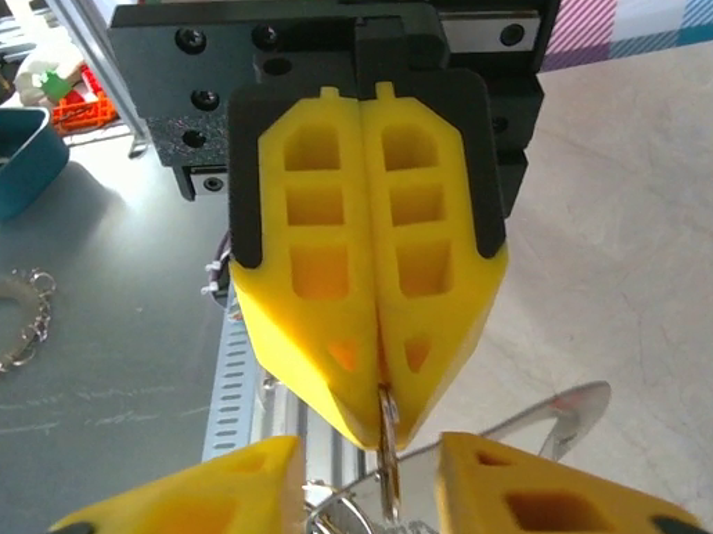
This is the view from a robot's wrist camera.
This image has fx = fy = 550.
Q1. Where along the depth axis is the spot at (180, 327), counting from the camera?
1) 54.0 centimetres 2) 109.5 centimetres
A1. 1) 54.0 centimetres

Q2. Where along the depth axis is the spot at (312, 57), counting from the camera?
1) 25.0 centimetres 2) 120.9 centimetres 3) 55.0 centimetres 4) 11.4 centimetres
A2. 4) 11.4 centimetres

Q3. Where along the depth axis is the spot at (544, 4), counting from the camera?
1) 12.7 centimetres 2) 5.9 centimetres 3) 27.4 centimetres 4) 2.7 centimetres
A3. 1) 12.7 centimetres

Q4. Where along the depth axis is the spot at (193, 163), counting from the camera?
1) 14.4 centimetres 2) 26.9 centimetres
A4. 1) 14.4 centimetres

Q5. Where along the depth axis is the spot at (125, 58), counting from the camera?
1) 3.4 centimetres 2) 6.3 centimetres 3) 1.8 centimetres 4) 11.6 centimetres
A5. 4) 11.6 centimetres

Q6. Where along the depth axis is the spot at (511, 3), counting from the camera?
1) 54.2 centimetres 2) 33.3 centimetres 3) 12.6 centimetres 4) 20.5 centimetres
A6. 3) 12.6 centimetres

